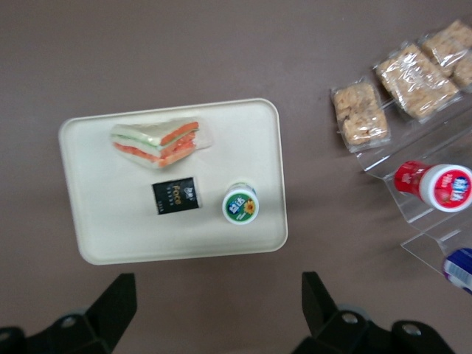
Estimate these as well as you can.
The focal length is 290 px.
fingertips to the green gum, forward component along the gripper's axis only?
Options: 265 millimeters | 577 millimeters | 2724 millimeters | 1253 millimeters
265 millimeters
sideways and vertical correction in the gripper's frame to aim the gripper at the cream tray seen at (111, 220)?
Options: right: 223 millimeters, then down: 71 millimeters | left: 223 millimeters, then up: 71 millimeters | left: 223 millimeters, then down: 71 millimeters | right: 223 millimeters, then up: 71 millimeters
left: 223 millimeters, then down: 71 millimeters
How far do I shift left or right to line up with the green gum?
right: 8 millimeters
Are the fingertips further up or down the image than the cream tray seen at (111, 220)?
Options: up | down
down
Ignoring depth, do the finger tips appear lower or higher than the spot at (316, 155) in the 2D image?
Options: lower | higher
lower
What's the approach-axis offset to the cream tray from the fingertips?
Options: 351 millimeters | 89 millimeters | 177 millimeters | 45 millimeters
351 millimeters
